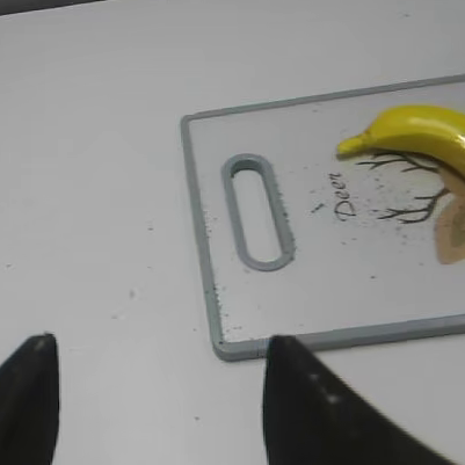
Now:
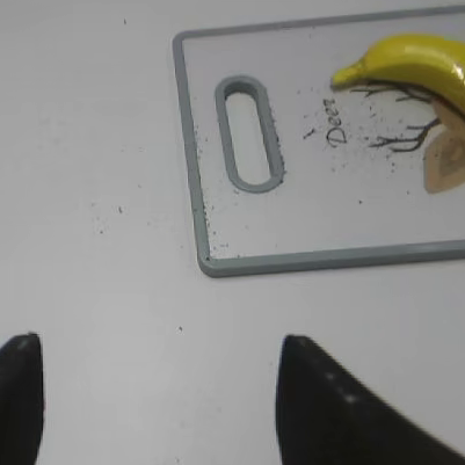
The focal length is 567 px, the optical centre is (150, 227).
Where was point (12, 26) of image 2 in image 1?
[26, 116]
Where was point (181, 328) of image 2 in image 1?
[197, 416]
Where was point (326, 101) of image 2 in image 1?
[332, 175]
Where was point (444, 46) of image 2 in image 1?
[446, 117]
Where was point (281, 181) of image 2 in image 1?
[292, 258]
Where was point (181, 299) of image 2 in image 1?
[196, 385]
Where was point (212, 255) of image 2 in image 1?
[226, 338]
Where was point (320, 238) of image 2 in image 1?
[334, 316]
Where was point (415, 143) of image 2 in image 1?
[425, 213]
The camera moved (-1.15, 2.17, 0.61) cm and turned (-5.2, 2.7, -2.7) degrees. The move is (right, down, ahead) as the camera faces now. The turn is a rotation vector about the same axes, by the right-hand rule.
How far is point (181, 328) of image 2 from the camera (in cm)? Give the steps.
Same point in image 1: (197, 416)
Lens distortion: small
Corrected for the turn = (197, 416) rotated by (5.2, -2.7, 2.7) degrees = (162, 361)
Disparity in y = 361 − 328 = 33 px
Pixels from centre = 361 − 227 = 134 px
Depth = (focal length × move down − pixels from centre × move ahead) / disparity = (567 × 2.17 − 134 × 0.61) / 33 = (1230.39 − 81.74) / 33 = 1148.65 / 33 = 34.8 cm
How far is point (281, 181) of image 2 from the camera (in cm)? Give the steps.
Same point in image 1: (292, 258)
Lens distortion: small
Corrected for the turn = (292, 258) rotated by (5.2, -2.7, 2.7) degrees = (263, 212)
Disparity in y = 212 − 181 = 31 px
Pixels from centre = 212 − 227 = -15 px
Depth = (focal length × move down − pixels from centre × move ahead) / disparity = (567 × 2.17 − (-15) × 0.61) / 31 = (1230.39 − (-9.15)) / 31 = 1239.54 / 31 = 40.0 cm
